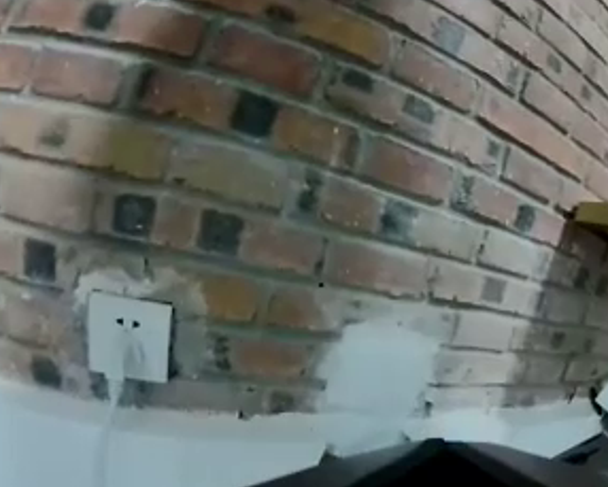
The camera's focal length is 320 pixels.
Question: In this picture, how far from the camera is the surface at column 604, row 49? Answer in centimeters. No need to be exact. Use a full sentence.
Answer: The camera sees the surface at column 604, row 49 at a depth of 36 cm.

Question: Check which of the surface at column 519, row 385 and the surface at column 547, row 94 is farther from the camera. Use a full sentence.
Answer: Seen from the camera, of the surface at column 519, row 385 and the surface at column 547, row 94 the further one is the surface at column 519, row 385.

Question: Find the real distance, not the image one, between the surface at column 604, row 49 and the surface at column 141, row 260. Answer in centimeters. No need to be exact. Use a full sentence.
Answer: The distance separating the surface at column 604, row 49 and the surface at column 141, row 260 is roughly 74 cm.

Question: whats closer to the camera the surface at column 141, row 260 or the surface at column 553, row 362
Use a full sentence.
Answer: Of the surface at column 553, row 362 and the surface at column 141, row 260, the one nearer the lens is the surface at column 141, row 260.

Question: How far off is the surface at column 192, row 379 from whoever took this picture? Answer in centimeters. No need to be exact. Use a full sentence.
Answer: The z-distance from the camera to the surface at column 192, row 379 is 36 cm.

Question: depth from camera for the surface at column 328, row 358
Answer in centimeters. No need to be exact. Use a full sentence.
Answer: The surface at column 328, row 358 is at a depth of 37 cm.

